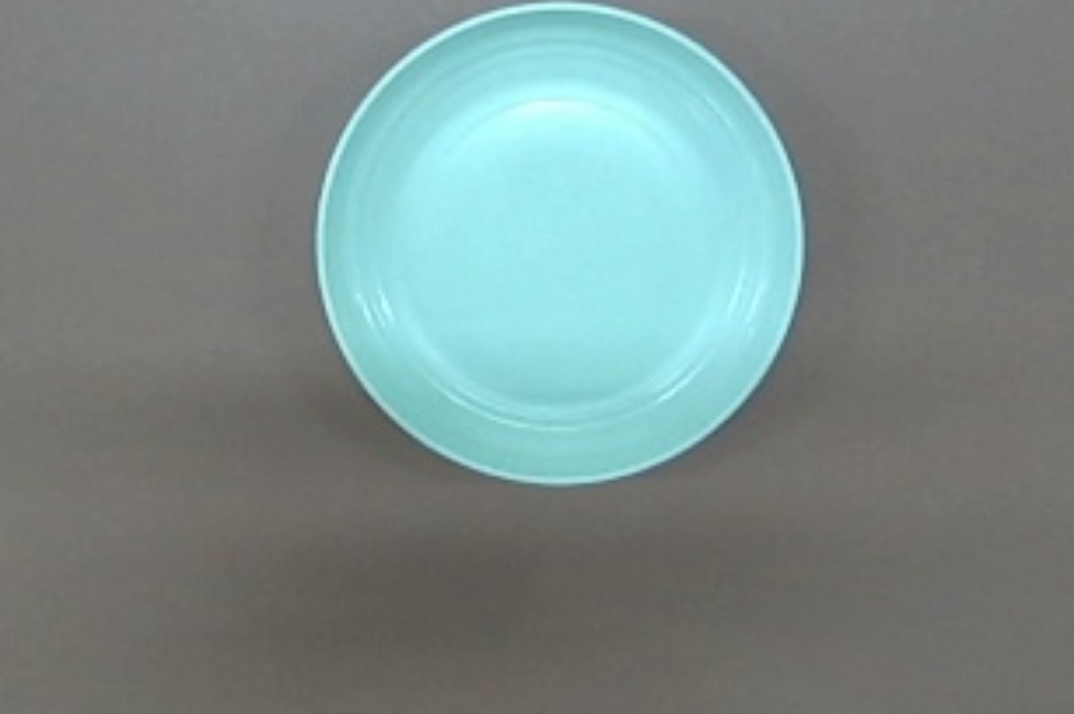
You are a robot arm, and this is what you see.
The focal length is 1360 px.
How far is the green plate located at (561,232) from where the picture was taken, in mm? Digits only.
571
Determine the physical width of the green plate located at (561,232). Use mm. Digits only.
196
